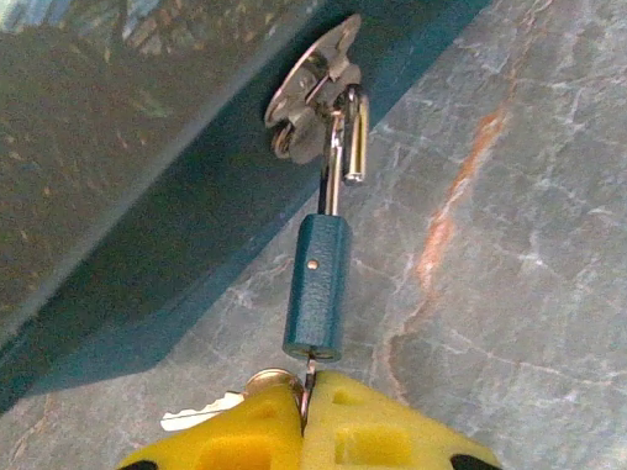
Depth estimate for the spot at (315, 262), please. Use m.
0.088 m
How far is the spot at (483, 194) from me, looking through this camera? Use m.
0.134 m
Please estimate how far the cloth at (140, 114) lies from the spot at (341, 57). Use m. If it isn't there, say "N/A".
N/A
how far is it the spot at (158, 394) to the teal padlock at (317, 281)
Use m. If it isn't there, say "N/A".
0.076 m
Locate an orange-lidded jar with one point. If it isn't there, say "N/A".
N/A
